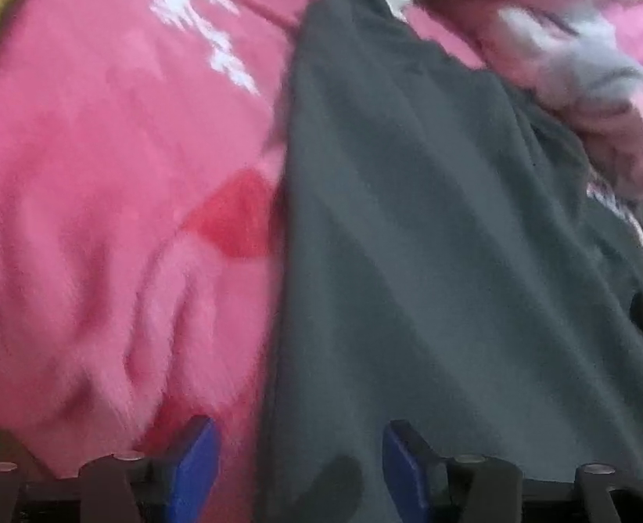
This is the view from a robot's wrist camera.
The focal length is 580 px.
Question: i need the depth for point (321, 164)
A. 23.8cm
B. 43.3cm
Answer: A.

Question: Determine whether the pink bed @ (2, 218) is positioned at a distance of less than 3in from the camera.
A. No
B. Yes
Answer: A.

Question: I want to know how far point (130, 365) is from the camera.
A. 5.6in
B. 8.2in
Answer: A.

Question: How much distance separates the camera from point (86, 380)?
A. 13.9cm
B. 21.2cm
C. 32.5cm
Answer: A.

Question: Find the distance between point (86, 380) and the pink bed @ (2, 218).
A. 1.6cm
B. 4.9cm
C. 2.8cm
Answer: B.

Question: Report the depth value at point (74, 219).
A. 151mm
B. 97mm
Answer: A.

